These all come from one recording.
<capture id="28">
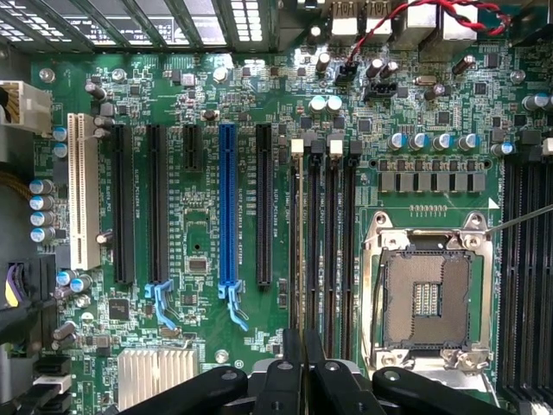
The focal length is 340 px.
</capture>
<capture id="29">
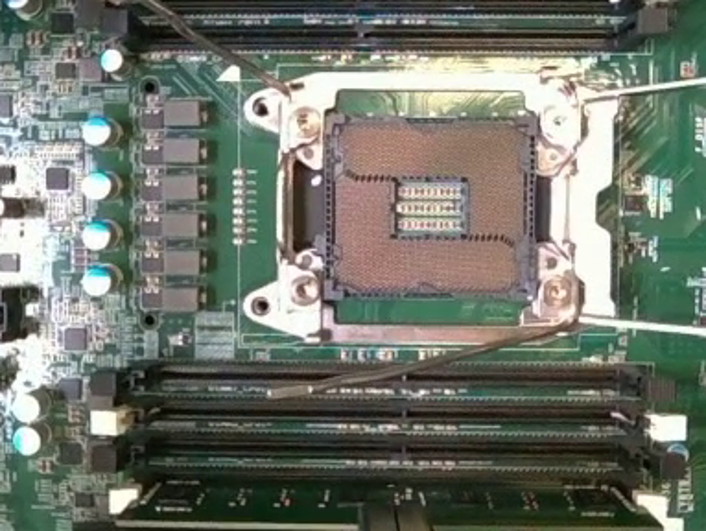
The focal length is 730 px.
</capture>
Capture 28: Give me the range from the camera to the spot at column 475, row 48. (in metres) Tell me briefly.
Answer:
Somewhere near 0.195 m.
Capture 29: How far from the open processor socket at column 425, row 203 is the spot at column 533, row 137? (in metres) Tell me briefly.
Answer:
About 0.035 m, straight-line.
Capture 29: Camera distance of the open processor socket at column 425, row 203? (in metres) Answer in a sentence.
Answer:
It's roughly 0.205 m from the lens.
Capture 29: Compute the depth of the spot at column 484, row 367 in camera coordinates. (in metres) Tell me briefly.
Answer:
Maybe 0.207 m.
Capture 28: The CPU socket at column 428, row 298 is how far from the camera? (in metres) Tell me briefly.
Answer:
0.200 m from the camera.
